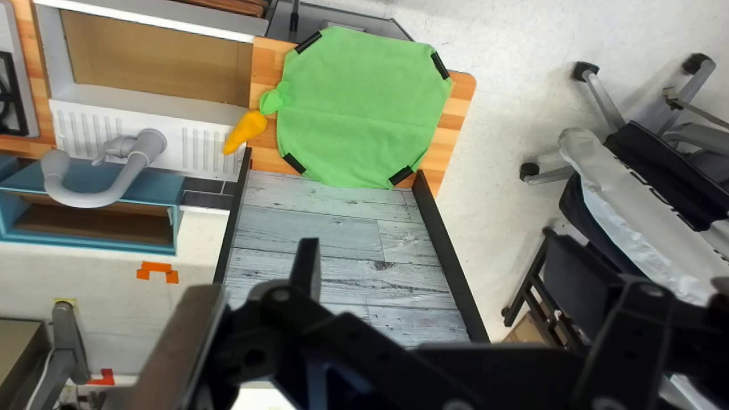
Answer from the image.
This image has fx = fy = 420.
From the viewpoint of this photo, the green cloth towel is 75cm away.
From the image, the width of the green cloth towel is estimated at 31cm.
